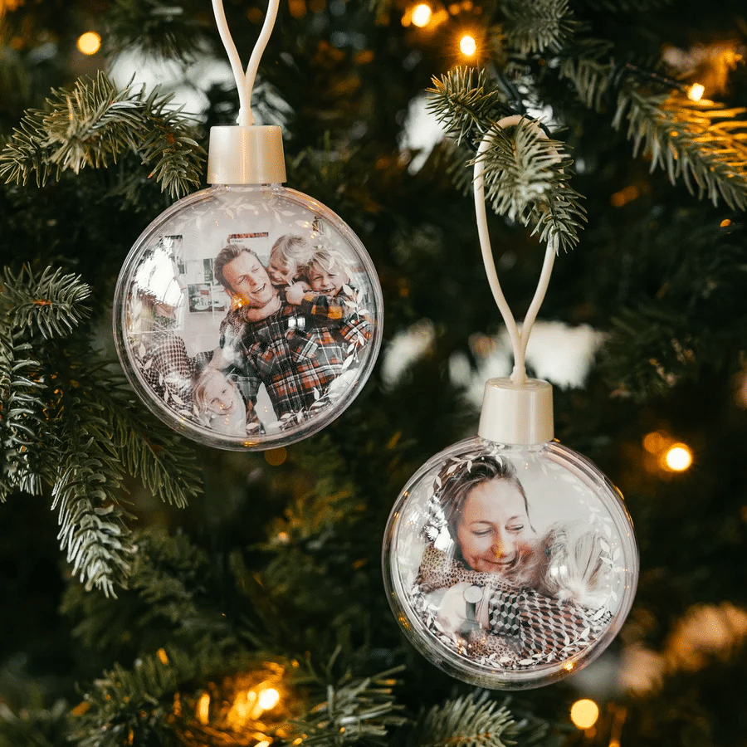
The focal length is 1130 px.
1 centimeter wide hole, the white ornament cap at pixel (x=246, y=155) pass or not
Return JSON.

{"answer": false}

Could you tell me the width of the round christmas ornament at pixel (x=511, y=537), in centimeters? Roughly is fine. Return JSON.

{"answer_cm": 8}

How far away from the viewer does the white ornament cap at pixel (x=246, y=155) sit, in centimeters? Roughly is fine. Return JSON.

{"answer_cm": 34}

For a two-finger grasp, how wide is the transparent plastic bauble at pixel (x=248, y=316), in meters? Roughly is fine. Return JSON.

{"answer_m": 0.08}

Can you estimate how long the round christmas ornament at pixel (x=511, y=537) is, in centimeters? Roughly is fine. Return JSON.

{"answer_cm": 17}

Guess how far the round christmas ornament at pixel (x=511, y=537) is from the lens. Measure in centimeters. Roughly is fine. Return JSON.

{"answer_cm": 34}

